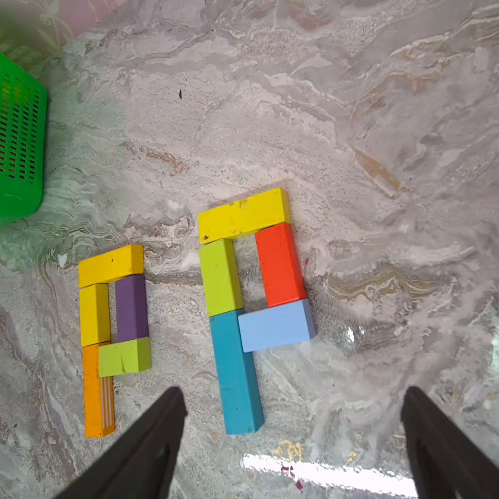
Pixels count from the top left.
Input: For alignment with the light-blue block at column 243, row 416, how should the TCP move sideways and vertically in the tool frame? Report lengths in m.
Output: left: 0.038; down: 0.128
Input: Verify: TCP axis passes within 0.04 m of the lime green block at column 218, row 264.
Output: no
Input: What's the along-axis gap between the gripper tips and the light-blue block at column 243, row 416? Report lengths in m. Leave out the unit.
Output: 0.081
Input: fingertips—the red block at column 282, row 276 distance? Report lengths in m. Leave out the unit.
Output: 0.132
